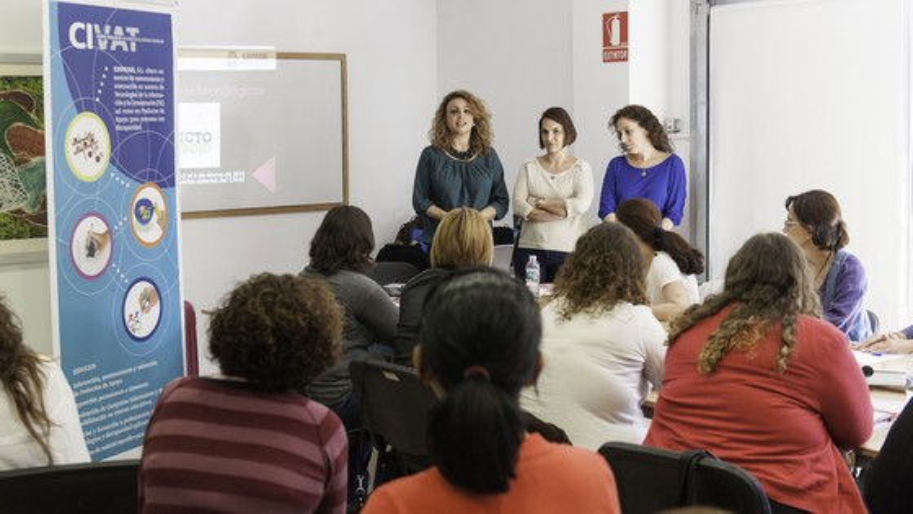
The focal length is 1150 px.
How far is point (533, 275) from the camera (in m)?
5.729
